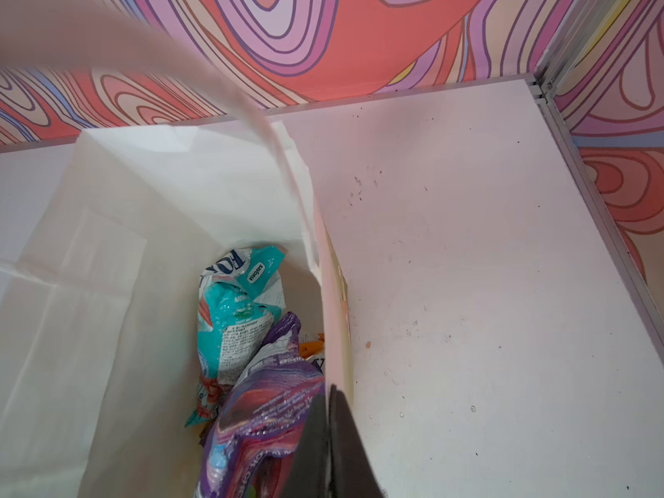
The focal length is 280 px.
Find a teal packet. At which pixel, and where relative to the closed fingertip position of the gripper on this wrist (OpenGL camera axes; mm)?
[235,310], offset (-82, 0, -149)

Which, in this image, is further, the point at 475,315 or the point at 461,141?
the point at 461,141

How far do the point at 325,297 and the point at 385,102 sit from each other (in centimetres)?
46.9

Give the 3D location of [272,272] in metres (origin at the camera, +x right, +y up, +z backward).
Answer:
(-0.060, -0.022, -0.276)

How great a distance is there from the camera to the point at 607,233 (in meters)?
0.384

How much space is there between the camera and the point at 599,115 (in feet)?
1.425

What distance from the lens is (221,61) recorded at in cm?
45.2

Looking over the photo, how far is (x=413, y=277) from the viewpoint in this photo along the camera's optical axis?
36.9 centimetres

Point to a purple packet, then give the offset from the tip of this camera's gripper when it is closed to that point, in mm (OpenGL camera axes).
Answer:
(270, 409), offset (-34, -44, -78)

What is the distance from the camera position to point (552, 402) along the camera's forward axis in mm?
307

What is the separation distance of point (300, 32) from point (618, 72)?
459 millimetres

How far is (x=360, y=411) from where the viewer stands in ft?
1.039

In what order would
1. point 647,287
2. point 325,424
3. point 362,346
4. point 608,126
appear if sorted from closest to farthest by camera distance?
point 325,424 → point 362,346 → point 647,287 → point 608,126

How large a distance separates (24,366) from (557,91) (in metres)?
0.749

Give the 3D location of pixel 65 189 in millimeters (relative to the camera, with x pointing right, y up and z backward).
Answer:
(-164, 34, -166)

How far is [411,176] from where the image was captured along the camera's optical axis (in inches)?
16.84

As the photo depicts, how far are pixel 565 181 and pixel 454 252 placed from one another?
0.193 meters

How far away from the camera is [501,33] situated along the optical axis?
452mm

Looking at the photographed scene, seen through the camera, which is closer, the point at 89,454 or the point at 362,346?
the point at 89,454
